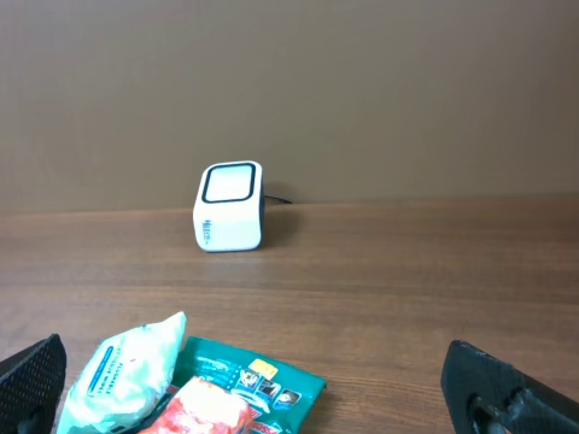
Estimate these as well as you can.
What's the spacing between the jaw tips and the green pouch?
=> approximately 21.8 centimetres
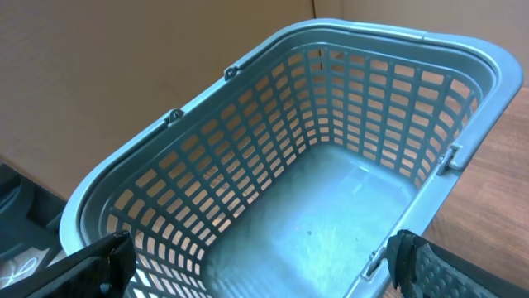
What's the spacing between the jaw tips and the grey basket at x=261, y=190?
=> approximately 41.4 centimetres
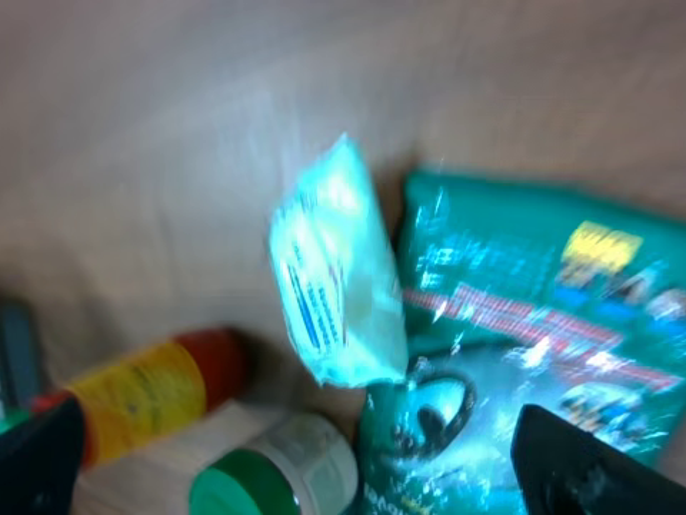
What's the spacing between the jaw tips and the green pouch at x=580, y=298?
=> approximately 15.3 centimetres
